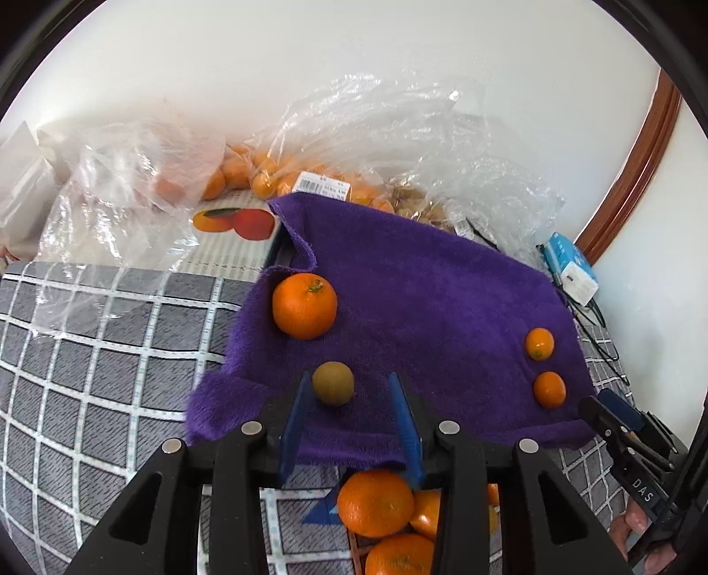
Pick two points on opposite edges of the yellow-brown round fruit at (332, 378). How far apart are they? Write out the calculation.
True size ~ 2.5 cm
Edges: (332, 361), (332, 406)
Size in pixels = 406 - 361 = 45 px
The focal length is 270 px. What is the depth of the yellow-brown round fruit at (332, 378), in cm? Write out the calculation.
Distance from the camera = focal length * true size / size in pixels = 270 * 2.5 / 45 = 15.0 cm
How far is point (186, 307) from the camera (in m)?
0.161
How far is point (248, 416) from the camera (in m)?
0.104
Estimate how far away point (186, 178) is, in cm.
18.2
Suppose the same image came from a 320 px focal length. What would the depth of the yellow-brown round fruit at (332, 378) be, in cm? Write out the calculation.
Distance from the camera = focal length * true size / size in pixels = 320 * 2.5 / 45 = 17.8 cm
